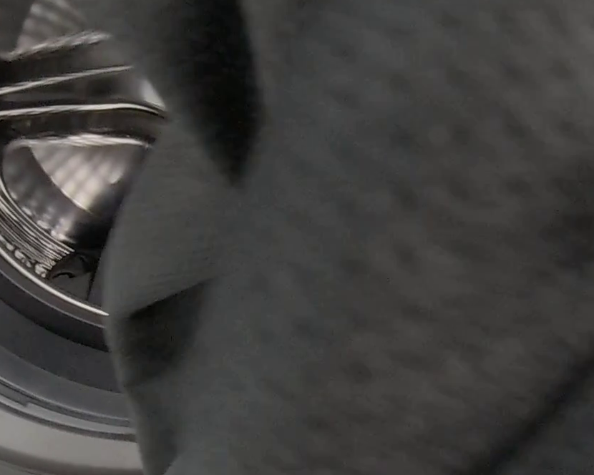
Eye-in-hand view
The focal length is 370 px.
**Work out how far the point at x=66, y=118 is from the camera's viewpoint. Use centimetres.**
~35.0 cm

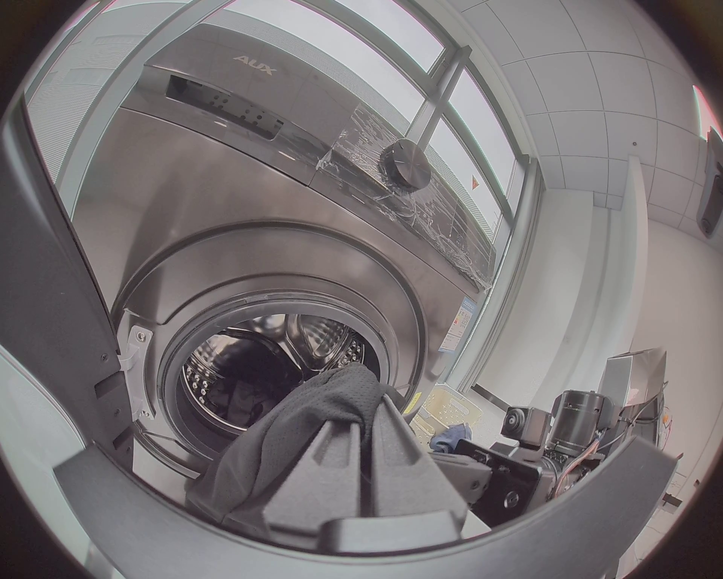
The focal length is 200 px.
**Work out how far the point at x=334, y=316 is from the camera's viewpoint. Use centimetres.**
~21.3 cm

